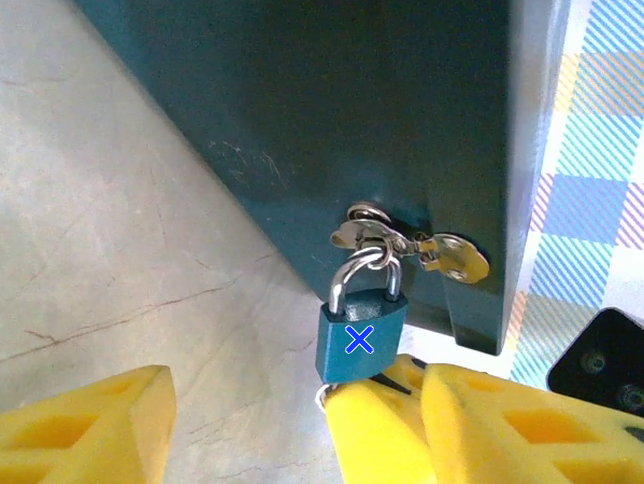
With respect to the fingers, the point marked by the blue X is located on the right.
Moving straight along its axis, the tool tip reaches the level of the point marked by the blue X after 1.8 centimetres.
